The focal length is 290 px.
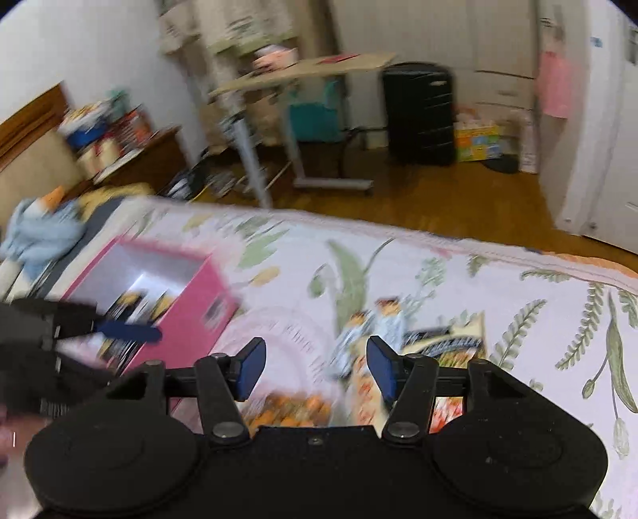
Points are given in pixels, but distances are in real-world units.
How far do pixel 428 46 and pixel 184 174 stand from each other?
1362mm

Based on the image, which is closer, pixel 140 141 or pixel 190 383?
pixel 190 383

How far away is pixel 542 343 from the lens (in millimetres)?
285

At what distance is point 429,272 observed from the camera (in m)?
0.41

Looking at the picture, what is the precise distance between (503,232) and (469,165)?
54.1 centimetres

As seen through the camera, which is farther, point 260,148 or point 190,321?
point 260,148

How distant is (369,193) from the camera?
1328 millimetres

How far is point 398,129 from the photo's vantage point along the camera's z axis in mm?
1317

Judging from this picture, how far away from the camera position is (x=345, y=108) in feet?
4.47

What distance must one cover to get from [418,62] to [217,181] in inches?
49.63

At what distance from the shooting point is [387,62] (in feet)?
2.19

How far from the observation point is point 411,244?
0.47 m

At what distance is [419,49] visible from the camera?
1106 millimetres

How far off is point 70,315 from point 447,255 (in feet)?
1.55

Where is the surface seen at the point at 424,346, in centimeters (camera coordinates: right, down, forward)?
(11.6, 7.2, 29.4)

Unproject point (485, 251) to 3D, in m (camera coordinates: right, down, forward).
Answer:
(0.276, -0.042, 0.420)

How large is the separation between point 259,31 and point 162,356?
1.50 metres

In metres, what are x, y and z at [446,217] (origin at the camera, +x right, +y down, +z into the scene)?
(0.546, -0.249, 1.128)

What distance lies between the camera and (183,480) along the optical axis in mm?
40

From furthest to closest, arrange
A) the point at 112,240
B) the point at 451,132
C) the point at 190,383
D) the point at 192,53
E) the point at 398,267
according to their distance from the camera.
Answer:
the point at 192,53 → the point at 451,132 → the point at 112,240 → the point at 398,267 → the point at 190,383

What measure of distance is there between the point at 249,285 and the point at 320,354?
0.18 m

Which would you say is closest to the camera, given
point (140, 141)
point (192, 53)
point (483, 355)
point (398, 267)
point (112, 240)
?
point (483, 355)
